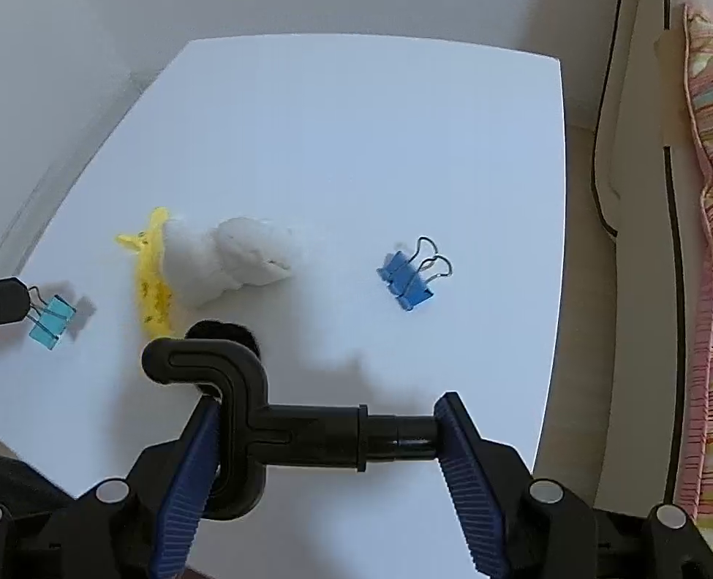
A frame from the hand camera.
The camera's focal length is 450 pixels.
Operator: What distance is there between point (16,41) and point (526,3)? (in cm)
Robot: 117.8 cm
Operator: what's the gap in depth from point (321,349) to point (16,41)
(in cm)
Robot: 54.5 cm
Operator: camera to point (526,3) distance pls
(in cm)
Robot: 69.5 cm
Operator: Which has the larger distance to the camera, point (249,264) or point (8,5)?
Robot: Point (8,5)
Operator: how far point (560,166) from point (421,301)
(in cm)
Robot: 12.8 cm
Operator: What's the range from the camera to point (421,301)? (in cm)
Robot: 21.4 cm
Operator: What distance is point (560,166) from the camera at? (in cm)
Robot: 24.8 cm
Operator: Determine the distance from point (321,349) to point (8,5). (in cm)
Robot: 120.6 cm
